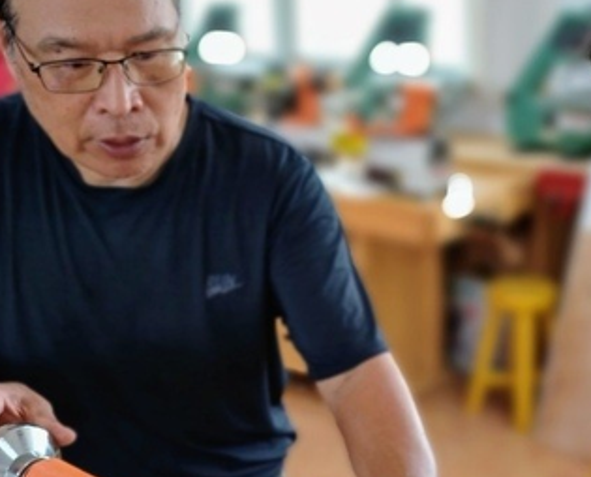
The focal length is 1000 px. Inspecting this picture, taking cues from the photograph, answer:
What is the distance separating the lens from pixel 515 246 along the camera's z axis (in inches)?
158

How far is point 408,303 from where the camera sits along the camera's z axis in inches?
166

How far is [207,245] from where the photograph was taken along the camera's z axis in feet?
4.59

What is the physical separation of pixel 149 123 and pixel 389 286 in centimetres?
290

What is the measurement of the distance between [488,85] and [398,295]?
1052 mm

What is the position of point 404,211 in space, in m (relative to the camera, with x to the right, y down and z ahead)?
(0.39, -0.10, 3.60)

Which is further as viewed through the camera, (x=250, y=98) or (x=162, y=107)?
(x=250, y=98)

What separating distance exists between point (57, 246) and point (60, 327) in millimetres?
109

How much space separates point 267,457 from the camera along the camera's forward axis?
147 centimetres

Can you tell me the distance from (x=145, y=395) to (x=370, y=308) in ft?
1.10

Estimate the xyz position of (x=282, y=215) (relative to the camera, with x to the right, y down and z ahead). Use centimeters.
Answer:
(-2, -3, 139)

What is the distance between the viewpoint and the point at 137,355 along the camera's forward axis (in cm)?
140

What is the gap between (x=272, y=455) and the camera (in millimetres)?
1476

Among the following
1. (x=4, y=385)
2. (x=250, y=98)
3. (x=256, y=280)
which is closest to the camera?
(x=4, y=385)

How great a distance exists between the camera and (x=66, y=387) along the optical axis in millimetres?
1431

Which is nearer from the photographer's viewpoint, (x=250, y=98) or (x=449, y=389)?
(x=449, y=389)

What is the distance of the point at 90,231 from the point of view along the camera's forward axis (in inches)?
55.3

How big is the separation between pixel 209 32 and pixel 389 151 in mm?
1361

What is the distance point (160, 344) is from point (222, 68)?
392 cm

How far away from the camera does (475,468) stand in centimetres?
342

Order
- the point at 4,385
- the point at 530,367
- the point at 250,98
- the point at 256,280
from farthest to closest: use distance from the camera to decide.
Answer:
the point at 250,98, the point at 530,367, the point at 256,280, the point at 4,385

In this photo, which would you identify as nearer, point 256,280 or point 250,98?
point 256,280

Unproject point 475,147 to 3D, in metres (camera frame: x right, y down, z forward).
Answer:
(0.76, -0.38, 4.19)
